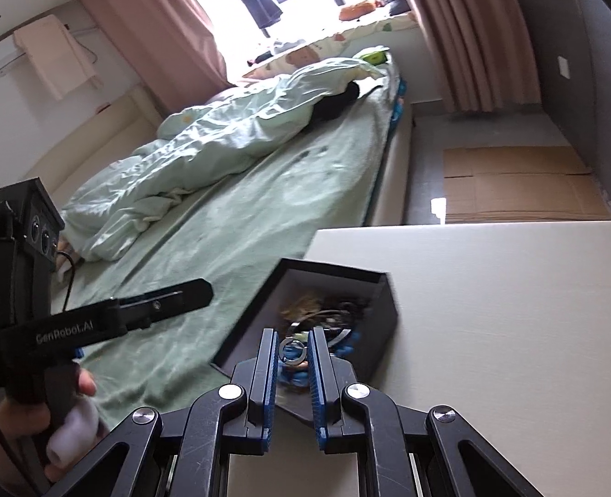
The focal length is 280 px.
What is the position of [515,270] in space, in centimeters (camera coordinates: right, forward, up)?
(18.5, 19.8, -1.6)

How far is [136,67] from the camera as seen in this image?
5.458ft

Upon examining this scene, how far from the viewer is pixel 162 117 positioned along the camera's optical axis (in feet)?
6.733

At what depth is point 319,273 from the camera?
9.28 inches

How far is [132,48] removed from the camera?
4.964 feet

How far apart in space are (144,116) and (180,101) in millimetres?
431

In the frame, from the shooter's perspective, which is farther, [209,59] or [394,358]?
[209,59]

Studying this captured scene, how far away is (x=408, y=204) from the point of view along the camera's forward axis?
39.71 inches

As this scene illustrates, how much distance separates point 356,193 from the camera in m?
0.498

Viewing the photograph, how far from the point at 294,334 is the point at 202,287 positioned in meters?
0.084

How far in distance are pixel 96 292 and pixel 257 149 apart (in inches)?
22.35

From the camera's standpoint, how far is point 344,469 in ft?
0.493

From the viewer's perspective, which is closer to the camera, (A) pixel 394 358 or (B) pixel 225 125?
(A) pixel 394 358

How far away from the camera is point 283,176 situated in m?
0.540

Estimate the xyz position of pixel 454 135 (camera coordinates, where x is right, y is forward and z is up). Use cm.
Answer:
(75.2, 120.1, 57.2)

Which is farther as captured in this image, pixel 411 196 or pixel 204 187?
pixel 411 196

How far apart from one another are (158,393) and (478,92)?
1.678 meters
